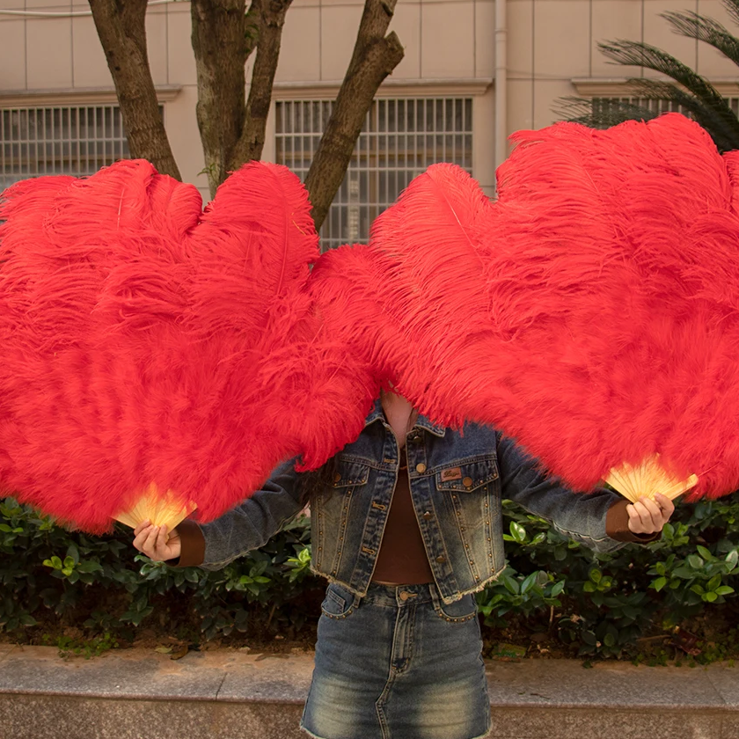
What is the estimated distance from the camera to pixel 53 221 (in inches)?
70.6

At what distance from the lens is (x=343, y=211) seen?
978 cm

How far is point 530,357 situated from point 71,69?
9.40 m

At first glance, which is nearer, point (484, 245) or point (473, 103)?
point (484, 245)

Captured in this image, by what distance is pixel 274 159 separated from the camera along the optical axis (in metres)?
9.96

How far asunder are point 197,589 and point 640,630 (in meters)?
1.66

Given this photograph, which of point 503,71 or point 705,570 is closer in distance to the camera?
point 705,570

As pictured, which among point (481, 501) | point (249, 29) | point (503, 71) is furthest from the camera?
point (503, 71)

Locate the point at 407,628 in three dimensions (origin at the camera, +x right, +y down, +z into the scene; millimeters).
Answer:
(85, 574, 2104)

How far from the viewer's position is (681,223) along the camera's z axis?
1671 millimetres

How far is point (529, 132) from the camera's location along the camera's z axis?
1.82 m

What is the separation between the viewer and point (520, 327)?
66.4 inches

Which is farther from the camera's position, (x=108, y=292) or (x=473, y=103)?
(x=473, y=103)

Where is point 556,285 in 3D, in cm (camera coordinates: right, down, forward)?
(33, -15, 168)

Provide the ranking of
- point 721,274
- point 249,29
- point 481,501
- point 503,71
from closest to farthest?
1. point 721,274
2. point 481,501
3. point 249,29
4. point 503,71

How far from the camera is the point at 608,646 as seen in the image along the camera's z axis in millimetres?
3464

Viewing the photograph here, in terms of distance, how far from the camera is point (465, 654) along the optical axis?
7.05 feet

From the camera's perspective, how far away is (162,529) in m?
1.80

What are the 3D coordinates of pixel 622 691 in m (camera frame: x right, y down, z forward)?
(0.86, 1.10, 3.26)

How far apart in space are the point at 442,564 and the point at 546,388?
0.59 meters

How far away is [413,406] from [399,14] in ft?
26.9

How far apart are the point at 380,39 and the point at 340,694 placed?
3118 millimetres

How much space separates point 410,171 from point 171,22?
286 cm
